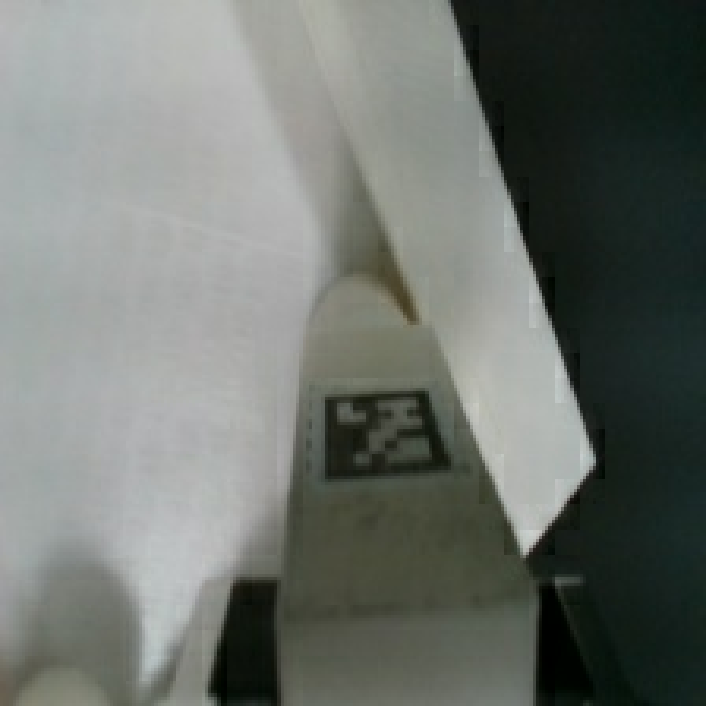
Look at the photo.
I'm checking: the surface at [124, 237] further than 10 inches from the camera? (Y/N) N.
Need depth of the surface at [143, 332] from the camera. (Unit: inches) 5.5 inches.
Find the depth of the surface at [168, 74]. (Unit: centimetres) 13.1 centimetres.
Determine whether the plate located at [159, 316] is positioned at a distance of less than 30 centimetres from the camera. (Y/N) Y.
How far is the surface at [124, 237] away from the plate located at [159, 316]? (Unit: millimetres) 15 millimetres.
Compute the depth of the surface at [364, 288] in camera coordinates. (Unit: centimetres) 14.0 centimetres.
